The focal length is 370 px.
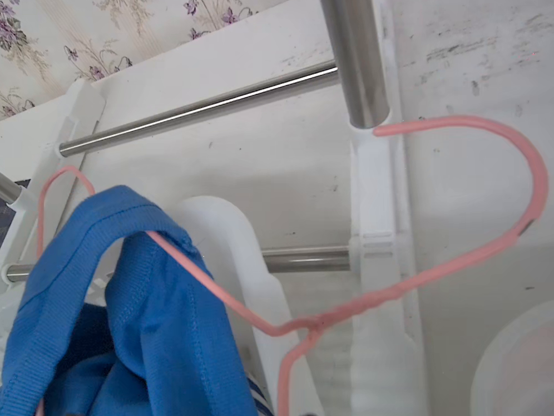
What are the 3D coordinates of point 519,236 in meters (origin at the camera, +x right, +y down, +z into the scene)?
(0.130, 0.016, 0.249)

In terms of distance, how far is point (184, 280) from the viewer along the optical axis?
0.194 m

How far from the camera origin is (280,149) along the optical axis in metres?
0.350

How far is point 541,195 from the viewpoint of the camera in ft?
0.860

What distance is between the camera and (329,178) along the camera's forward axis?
317mm

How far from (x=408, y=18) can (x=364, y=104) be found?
0.603 feet

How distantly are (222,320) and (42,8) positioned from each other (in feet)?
1.782

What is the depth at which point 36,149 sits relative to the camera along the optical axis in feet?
1.700

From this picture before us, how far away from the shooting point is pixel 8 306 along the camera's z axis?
0.214m

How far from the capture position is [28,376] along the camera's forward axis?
159 millimetres

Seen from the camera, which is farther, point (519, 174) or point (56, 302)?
point (519, 174)

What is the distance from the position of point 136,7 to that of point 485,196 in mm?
468

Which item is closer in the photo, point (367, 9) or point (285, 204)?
point (367, 9)

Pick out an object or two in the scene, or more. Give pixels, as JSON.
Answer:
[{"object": "pink hanger", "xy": [311, 322]}]

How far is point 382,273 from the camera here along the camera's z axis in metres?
0.220

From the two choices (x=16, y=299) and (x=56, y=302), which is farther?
(x=16, y=299)

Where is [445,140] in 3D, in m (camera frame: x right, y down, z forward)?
(0.113, -0.043, 0.303)

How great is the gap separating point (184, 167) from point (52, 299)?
0.748 feet
